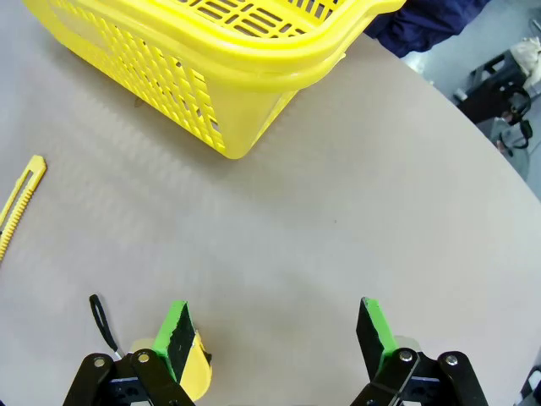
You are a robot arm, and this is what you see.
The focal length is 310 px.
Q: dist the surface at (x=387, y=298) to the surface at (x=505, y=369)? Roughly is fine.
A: 22 cm
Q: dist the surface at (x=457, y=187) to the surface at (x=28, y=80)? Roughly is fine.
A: 51 cm
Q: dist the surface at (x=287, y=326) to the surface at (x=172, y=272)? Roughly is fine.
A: 11 cm
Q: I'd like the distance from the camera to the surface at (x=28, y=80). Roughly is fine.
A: 25 cm
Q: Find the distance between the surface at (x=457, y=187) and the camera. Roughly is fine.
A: 30 cm
